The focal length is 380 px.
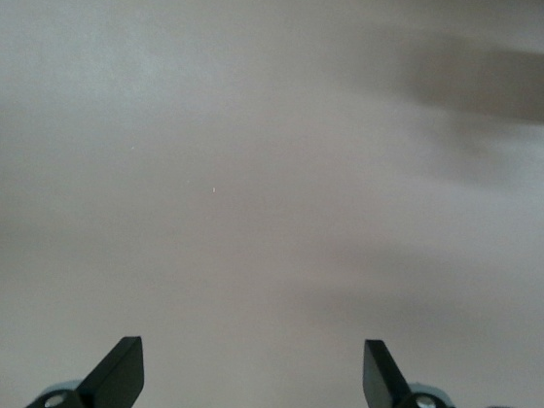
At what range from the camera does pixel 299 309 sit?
0.589 meters

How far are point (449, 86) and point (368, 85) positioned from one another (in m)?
0.117

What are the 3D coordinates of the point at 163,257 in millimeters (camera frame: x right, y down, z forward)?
(-164, 83, 577)

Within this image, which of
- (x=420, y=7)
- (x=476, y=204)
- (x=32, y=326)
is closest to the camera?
(x=420, y=7)

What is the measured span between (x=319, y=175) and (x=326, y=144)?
0.151ft

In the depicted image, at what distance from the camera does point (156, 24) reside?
524 mm

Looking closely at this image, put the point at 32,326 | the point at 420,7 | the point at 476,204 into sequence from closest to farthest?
the point at 420,7, the point at 476,204, the point at 32,326

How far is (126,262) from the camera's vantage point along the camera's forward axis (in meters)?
0.578

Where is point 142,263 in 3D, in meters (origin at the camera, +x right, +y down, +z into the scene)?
(-0.198, 0.092, 0.579)

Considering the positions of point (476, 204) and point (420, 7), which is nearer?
point (420, 7)

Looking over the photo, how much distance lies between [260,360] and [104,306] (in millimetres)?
261

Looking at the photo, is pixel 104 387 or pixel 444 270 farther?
pixel 444 270

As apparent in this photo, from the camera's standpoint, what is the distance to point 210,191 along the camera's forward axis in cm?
56.0

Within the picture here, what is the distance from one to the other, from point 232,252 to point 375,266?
22.2 centimetres

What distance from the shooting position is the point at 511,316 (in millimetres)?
589

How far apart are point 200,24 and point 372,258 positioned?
42.0 centimetres

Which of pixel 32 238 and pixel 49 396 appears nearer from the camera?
pixel 49 396

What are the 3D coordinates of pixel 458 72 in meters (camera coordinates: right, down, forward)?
(0.266, -0.188, 0.530)

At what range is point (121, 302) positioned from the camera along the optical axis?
58.9 cm

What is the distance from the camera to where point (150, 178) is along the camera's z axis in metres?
0.558

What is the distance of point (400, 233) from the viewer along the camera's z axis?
0.568 metres

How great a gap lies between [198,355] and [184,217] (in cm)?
22.8

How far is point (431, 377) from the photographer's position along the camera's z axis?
23.90 inches
